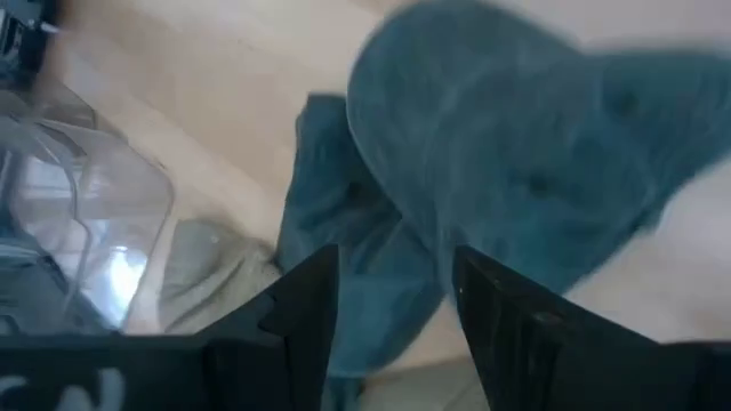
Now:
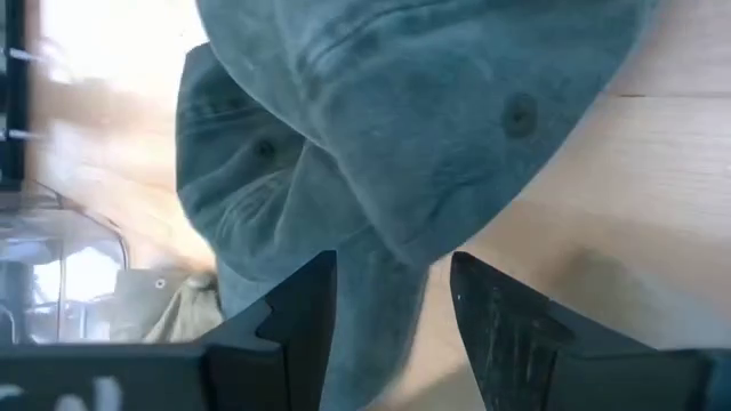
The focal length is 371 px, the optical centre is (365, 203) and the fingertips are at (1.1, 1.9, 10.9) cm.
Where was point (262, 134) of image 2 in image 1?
[355, 180]
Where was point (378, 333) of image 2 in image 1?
[405, 333]
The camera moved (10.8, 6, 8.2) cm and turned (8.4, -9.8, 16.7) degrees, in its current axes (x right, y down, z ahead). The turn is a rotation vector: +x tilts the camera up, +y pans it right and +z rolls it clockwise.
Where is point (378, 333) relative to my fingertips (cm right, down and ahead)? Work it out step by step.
In image 1: (405, 333)
Lens distortion: small
With the camera's turn undone = (405, 333) rotated by (-8.4, 9.8, -16.7) degrees = (524, 375)
Shift in x = 524 - 378 = 146 px
Pixels from centre = 524 - 365 = 159 px
Depth = (focal length · move right - pixels from centre · move ahead) / shift = (371 · 10.8 - 159 · 8.2) / 146 = (4006.8 - 1303.8) / 146 = 2703 / 146 = 18.5 cm
Right of the camera = (x - centre x) · depth / focal length = (378 - 365) · 18.5 / 371 = 0.6 cm
Down from the camera = (y - centre y) · depth / focal length = (333 - 203) · 18.5 / 371 = 6.5 cm
From the fingertips = (right, down, depth) - fingertips = (0.6, 6.5, 18.5) - (1.1, 1.9, 10.9) = (-0.5, 4.6, 7.6) cm
Would closing now pinch that exact spot? no
